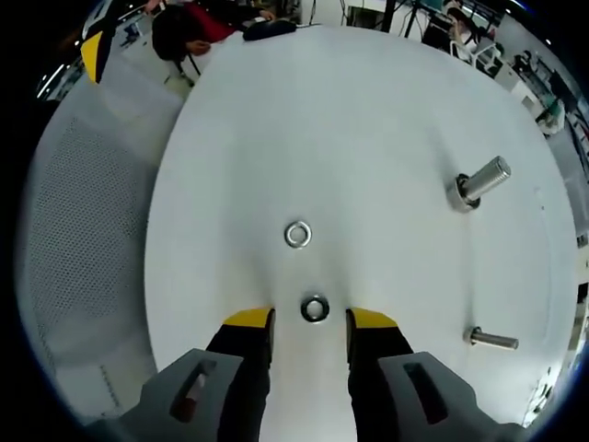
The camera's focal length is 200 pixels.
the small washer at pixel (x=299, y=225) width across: 0.7 inches
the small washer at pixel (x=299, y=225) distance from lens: 5.3 inches
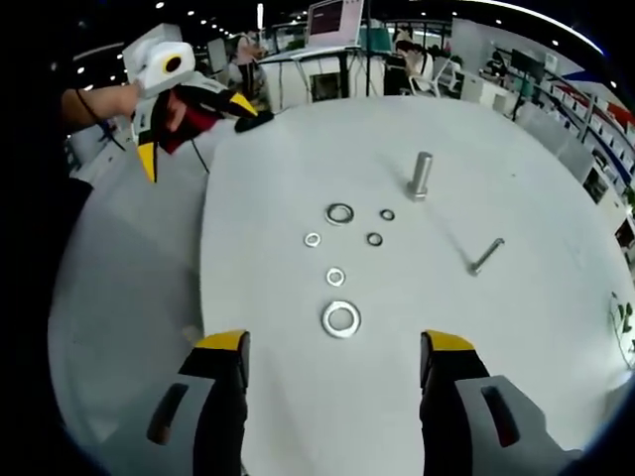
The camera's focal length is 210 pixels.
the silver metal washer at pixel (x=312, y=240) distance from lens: 9.3 inches
